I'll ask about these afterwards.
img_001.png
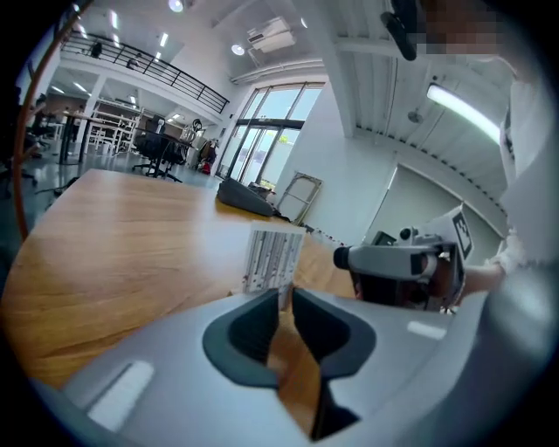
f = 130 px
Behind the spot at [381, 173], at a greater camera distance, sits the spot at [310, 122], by 0.56 m.
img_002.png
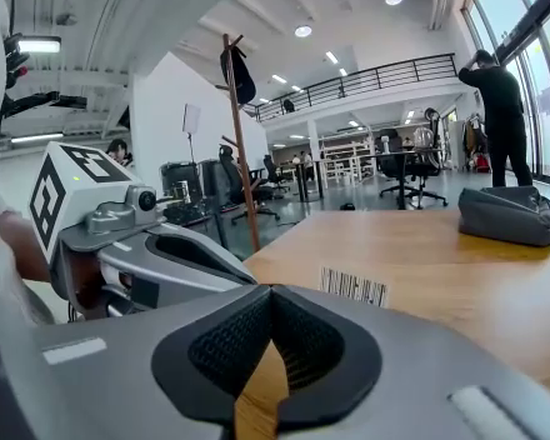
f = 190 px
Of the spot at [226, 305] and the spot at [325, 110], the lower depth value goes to the spot at [226, 305].
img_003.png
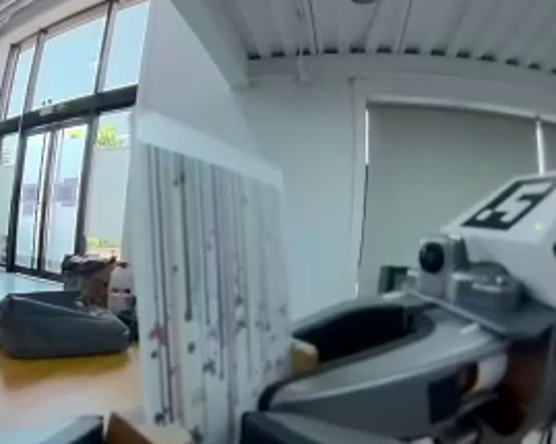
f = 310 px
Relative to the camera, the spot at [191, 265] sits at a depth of 0.08 m.
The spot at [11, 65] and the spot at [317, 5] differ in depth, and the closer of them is the spot at [317, 5].
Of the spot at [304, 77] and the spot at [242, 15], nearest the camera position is the spot at [242, 15].
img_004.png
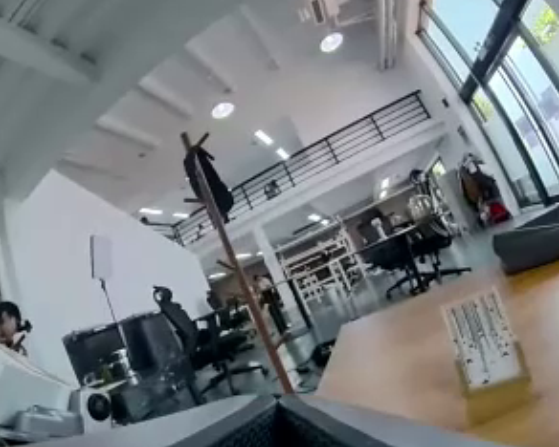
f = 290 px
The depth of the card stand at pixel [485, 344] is 0.35 m.
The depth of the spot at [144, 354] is 2.99 m.
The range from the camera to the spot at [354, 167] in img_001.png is 2.44 m.
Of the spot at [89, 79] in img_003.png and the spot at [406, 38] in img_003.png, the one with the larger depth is the spot at [89, 79] in img_003.png.
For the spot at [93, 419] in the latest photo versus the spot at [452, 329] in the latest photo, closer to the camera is the spot at [93, 419] in the latest photo.
